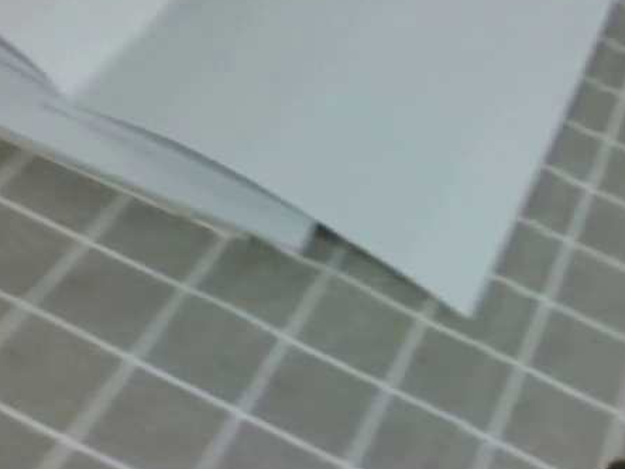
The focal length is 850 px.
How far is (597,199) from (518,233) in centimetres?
5.3

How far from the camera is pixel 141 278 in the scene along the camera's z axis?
0.356 meters

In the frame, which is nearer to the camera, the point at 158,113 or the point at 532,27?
the point at 158,113

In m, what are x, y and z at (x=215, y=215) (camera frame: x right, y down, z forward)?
(-0.042, -0.008, 0.372)

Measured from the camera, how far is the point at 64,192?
1.221ft

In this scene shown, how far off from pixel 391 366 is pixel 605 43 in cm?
26.2

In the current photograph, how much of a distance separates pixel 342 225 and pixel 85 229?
0.109m

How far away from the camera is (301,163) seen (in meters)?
0.381

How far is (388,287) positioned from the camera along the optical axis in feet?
1.240

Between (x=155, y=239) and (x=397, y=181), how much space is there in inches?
4.41

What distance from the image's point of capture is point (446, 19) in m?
0.460

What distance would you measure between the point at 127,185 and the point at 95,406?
0.339 ft

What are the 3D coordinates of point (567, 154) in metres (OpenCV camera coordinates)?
(0.133, -0.041, 0.449)

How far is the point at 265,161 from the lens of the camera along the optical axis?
1.238 feet

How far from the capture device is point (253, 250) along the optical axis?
0.375 meters

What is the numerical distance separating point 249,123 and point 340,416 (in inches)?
5.44

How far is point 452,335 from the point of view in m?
0.371

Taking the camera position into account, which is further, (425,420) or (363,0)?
(363,0)

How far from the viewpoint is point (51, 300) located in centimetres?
34.1

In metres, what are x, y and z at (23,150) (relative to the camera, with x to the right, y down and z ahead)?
(-0.126, -0.036, 0.381)
